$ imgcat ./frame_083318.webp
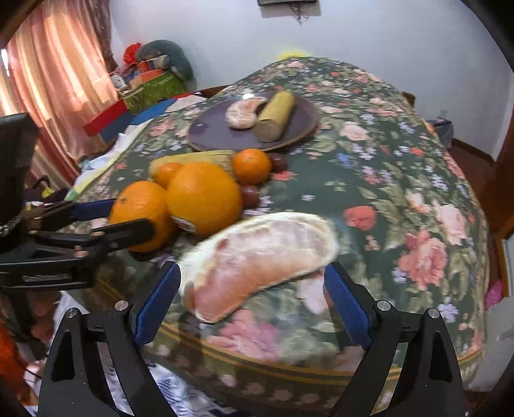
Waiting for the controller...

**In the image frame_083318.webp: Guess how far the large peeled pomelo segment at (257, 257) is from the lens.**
The z-distance from the camera to the large peeled pomelo segment at (257, 257) is 126 millimeters.

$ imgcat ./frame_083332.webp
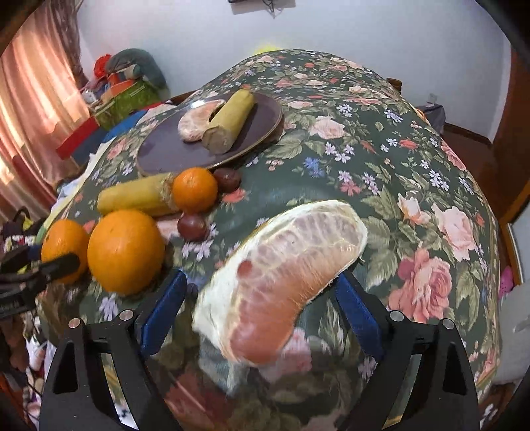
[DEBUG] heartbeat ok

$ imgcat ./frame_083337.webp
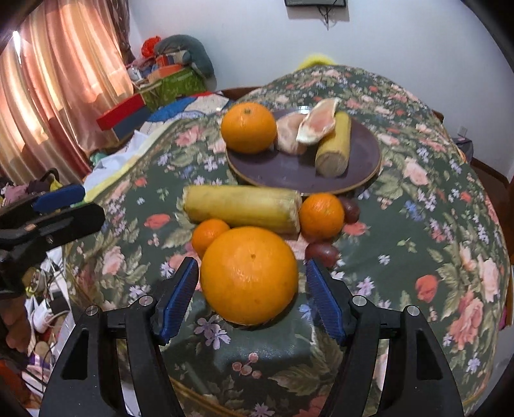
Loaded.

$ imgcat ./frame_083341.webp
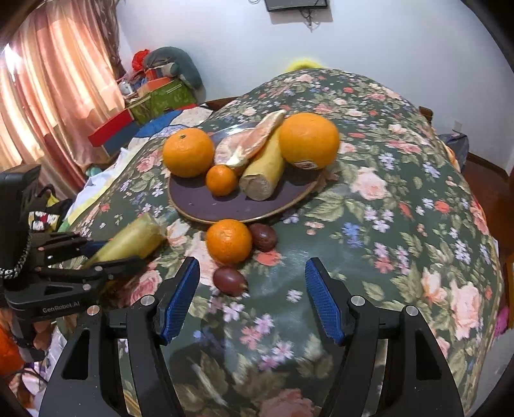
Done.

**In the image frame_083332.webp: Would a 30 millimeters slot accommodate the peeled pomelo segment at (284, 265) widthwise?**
no

